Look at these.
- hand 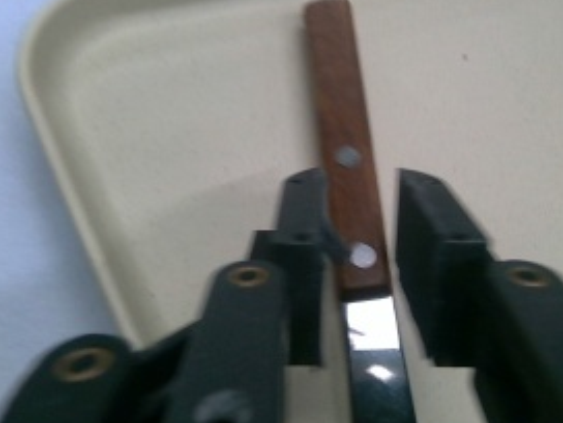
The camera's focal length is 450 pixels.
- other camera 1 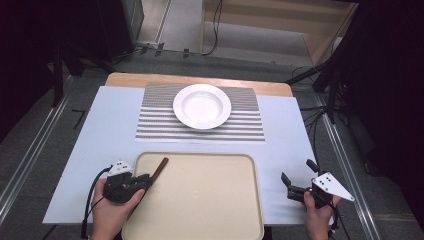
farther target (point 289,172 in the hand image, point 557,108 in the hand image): point 557,108 in the hand image
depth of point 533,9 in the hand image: 19.4 cm
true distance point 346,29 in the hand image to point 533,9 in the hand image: 11.4 cm
